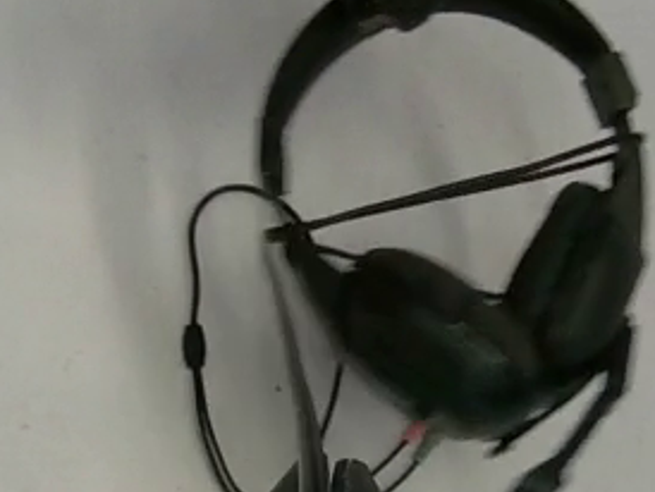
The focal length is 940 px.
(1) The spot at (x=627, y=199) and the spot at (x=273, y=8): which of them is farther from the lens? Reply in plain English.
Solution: It's the spot at (x=273, y=8).
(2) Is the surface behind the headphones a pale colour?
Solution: Yes, it's pale grey.
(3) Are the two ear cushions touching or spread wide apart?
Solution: Close together, touching
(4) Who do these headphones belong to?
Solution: I can't tell from the photo who owns the headphones.
